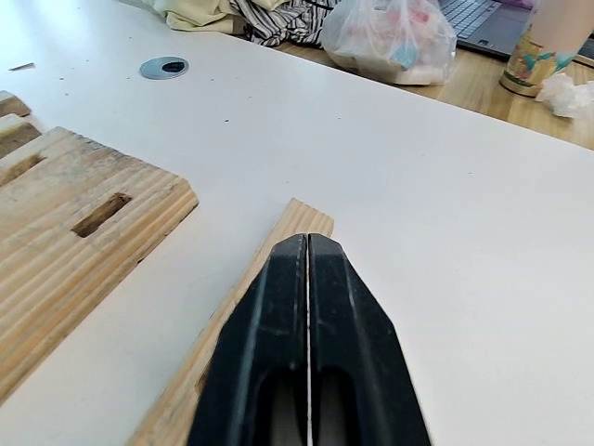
<question>Figure out whether the point at (134,211) or the point at (188,199) is nearer the camera. Reply in plain English.</question>
<answer>The point at (134,211), I think.</answer>
<question>I'd like the distance from the camera to the point at (577,299). In centimetres, please. Roughly is fine. Reply in plain English.</question>
<answer>19cm from the camera.</answer>
<question>Measure the straight-line distance from the point at (84,254) to the point at (188,199). In centimetres, please. Roughly is fine. Reply in plain English.</question>
<answer>The distance is about 7cm.</answer>
<question>What's the depth to the point at (246,45)? In centimetres, please. Roughly is fine. Reply in plain English.</question>
<answer>Maybe 41cm.</answer>
<question>The point at (246,45) from the point at (238,136), distance? In centimetres, please. Roughly is fine. Reply in plain English.</question>
<answer>About 22cm apart.</answer>
